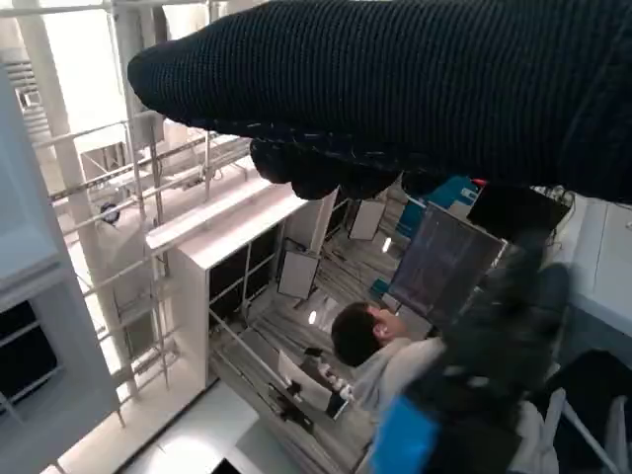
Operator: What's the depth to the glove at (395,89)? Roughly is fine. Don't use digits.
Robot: fifty-nine millimetres
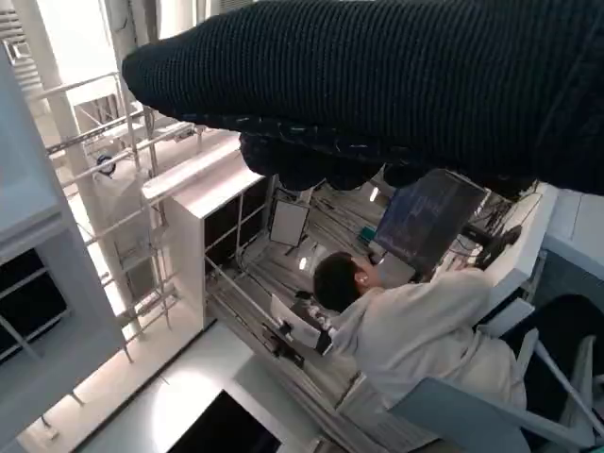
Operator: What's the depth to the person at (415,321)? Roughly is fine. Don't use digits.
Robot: one thousand twenty-four millimetres
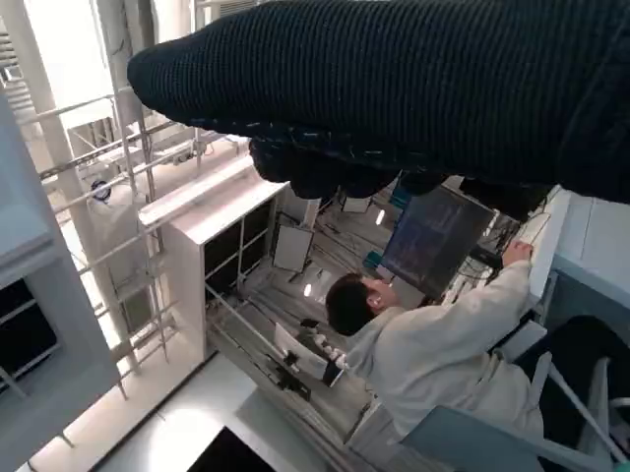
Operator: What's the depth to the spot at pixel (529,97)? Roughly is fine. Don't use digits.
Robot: fifty-seven millimetres
